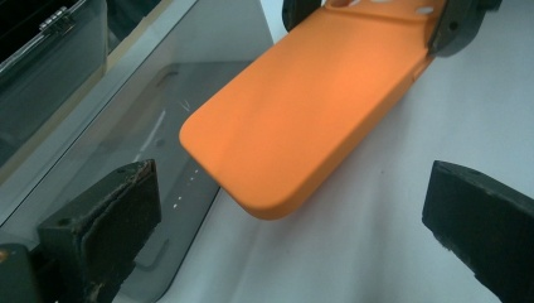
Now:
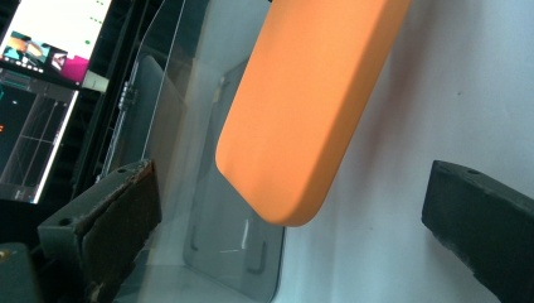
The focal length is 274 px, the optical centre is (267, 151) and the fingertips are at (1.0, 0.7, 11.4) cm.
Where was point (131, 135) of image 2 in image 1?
[36, 63]
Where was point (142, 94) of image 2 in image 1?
[77, 30]
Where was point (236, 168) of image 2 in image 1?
[211, 151]
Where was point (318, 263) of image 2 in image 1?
[226, 270]
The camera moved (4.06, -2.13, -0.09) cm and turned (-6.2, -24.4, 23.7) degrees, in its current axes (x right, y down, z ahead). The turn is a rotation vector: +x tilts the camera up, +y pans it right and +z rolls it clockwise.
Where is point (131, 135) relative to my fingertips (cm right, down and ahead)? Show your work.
In image 1: (36, 63)
Lens distortion: small
Without the rotation = (36, 63) rotated by (6.2, 24.4, -23.7) degrees = (168, 114)
Parallax in x = 168 − 131 = 37 px
Pixels from centre = 168 − 267 = -99 px
Depth = (focal length × move right − pixels from centre × move ahead) ÷ parallax = (274 × 4.06 − (-99) × (-0.09)) ÷ 37 = (1112.44 − 8.91) ÷ 37 = 1103.53 ÷ 37 = 29.8 cm
Right of the camera = (x − centre x) × depth ÷ focal length = (131 − 267) × 29.8 ÷ 274 = -14.8 cm
Down from the camera = (y − centre y) × depth ÷ focal length = (135 − 151) × 29.8 ÷ 274 = -1.7 cm
Offset = (right, down, depth) − fingertips = (-14.8, -1.7, 29.8) − (1.0, 0.7, 11.4) = (-15.8, -2.4, 18.4) cm
Would the fingertips close on that exact spot? no
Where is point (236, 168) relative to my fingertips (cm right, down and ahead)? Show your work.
In image 1: (211, 151)
Lens distortion: small
Without the rotation = (211, 151) rotated by (6.2, 24.4, -23.7) degrees = (325, 120)
Parallax in x = 325 − 236 = 89 px
Pixels from centre = 325 − 267 = 58 px
Depth = (focal length × move right − pixels from centre × move ahead) ÷ parallax = (274 × 4.06 − 58 × (-0.09)) ÷ 89 = (1112.44 − (-5.22)) ÷ 89 = 1117.66 ÷ 89 = 12.6 cm
Right of the camera = (x − centre x) × depth ÷ focal length = (236 − 267) × 12.6 ÷ 274 = -1.4 cm
Down from the camera = (y − centre y) × depth ÷ focal length = (168 − 151) × 12.6 ÷ 274 = 0.8 cm
Offset = (right, down, depth) − fingertips = (-1.4, 0.8, 12.6) − (1.0, 0.7, 11.4) = (-2.4, 0.1, 1.2) cm
Would the fingertips close on that exact spot? maybe
